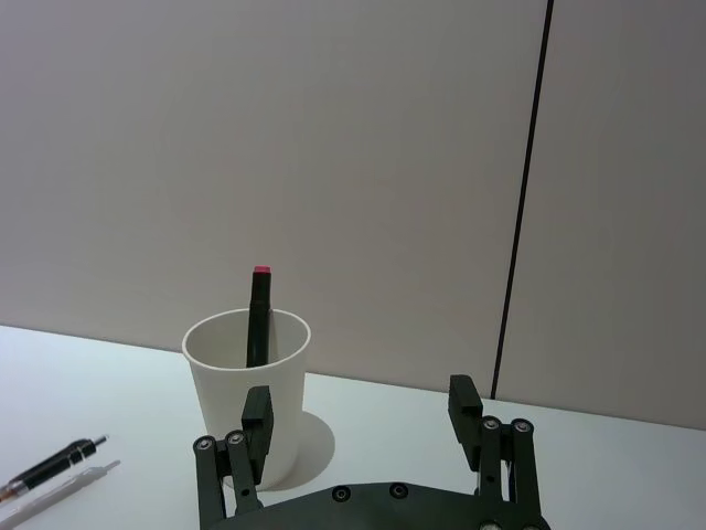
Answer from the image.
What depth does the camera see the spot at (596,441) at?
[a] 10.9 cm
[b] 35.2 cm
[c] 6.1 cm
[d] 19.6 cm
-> b
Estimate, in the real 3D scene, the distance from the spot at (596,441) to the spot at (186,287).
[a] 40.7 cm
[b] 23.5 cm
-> a
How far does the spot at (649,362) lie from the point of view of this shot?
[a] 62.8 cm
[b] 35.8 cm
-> b
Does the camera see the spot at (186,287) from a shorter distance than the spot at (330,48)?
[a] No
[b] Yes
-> a
